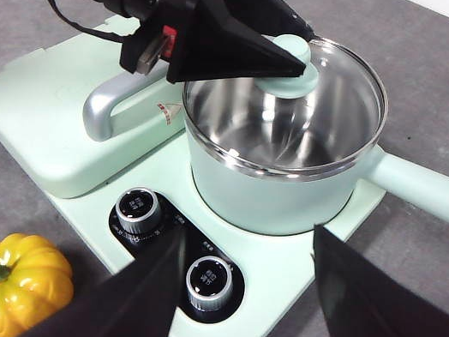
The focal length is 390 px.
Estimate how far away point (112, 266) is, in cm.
30.1
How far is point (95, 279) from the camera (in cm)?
34.8
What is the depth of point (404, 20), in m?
0.640
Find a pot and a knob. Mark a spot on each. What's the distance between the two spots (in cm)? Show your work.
Pot: at (256, 188), depth ≈ 27.6 cm
Knob: at (209, 280), depth ≈ 27.8 cm
Gap across the image ≈ 7.5 cm
Depth gap = 27.8 - 27.6 = 0.2 cm
Distance = √(gap across the image² + depth gap²) = √(7.5² + 0.2²) = 7.5 cm
